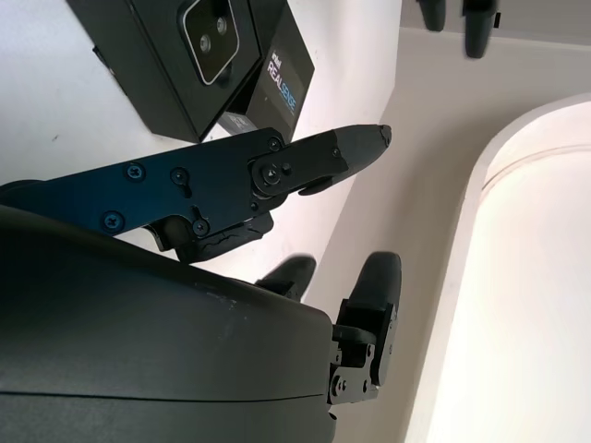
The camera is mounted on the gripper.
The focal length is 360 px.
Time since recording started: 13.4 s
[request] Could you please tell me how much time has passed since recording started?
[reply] It has been 13.4 seconds since recording started.
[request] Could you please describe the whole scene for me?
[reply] Black mechanical fingers with visible screws reach in from the left, beside a large smooth dark casing. Black boxes sit on a pale surface at the top, and a white, round-cornered object with a raised rim is on the right.
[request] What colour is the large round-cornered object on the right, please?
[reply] White or off-white.
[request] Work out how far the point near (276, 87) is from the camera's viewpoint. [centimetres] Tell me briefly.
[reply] I'd say 26.8 centimetres.
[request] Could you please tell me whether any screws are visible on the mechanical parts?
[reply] Yes, several are visible.
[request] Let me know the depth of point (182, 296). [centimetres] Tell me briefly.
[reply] About 6.1 centimetres from the camera.
